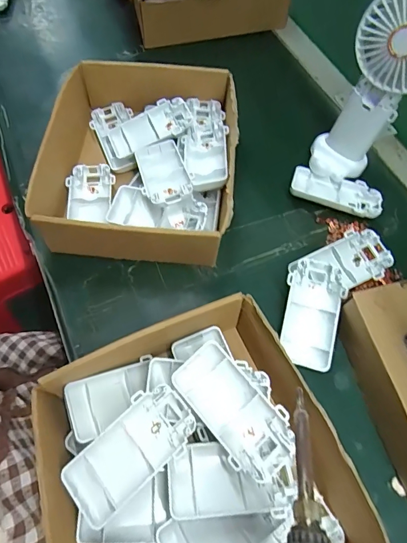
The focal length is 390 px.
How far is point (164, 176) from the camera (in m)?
0.395
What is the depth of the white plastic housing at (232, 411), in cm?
29.0
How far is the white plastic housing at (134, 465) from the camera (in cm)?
28.2
